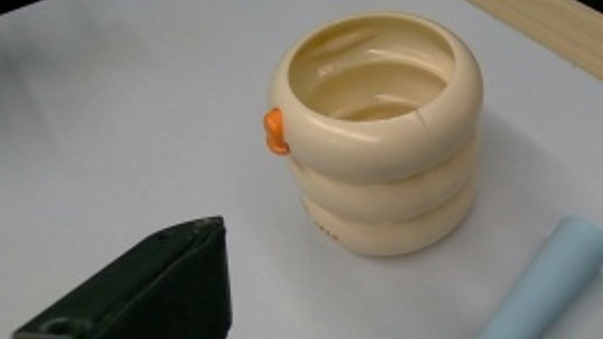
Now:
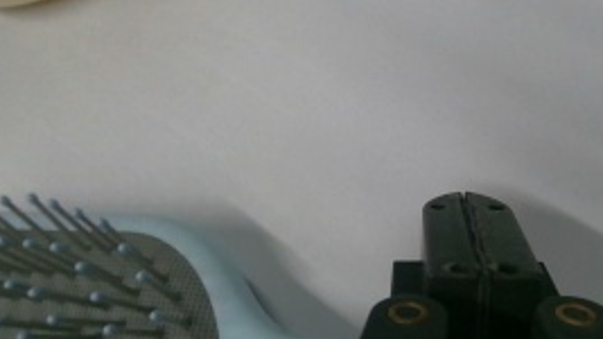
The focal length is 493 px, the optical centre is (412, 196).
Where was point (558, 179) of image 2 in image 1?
out of view
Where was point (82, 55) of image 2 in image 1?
[399, 299]
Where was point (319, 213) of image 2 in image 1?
out of view
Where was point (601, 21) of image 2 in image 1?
out of view
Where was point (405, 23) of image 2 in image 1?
out of view
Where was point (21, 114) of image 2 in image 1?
[352, 325]
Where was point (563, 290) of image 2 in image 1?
out of view
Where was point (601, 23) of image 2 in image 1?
out of view
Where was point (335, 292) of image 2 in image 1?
out of view
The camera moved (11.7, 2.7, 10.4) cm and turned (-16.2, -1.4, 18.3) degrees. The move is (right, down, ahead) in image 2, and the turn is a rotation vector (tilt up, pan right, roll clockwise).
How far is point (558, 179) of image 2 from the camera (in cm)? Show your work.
In image 1: out of view, so can't triangulate
Estimated depth: about 11.6 cm
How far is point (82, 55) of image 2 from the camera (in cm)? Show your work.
In image 1: (399, 299)
Lens distortion: small
Without the rotation = (399, 299) rotated by (16.2, 1.4, -18.3) degrees = (421, 157)
Shift in x = 421 - 82 = 339 px
Pixels from centre = 421 - 412 = 9 px
Depth = (focal length * move right - pixels from centre * move ahead) / shift = (493 * 11.7 - 9 * 10.4) / 339 = (5768.1 - 93.6) / 339 = 5674.5 / 339 = 16.7 cm
